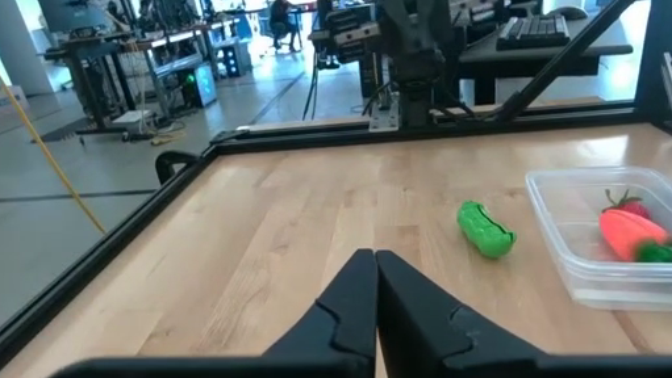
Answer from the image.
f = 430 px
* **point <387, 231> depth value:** 0.47 m
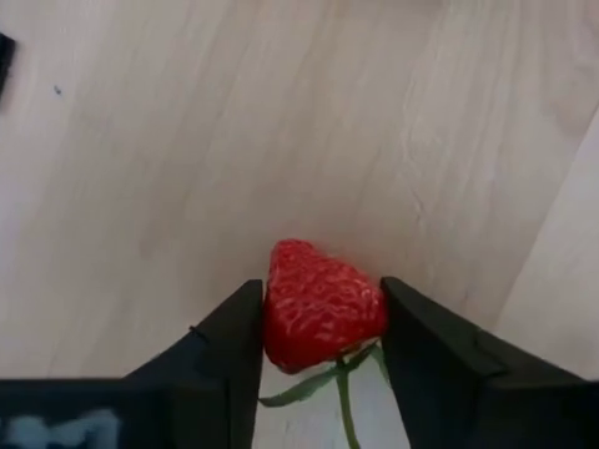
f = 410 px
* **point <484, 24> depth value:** 0.11 m
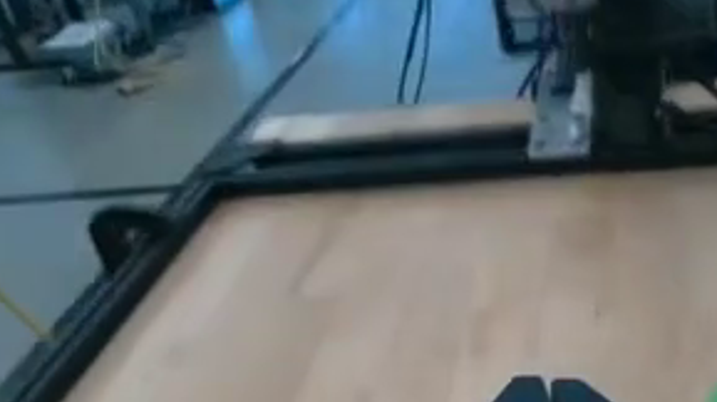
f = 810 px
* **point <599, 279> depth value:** 0.51 m
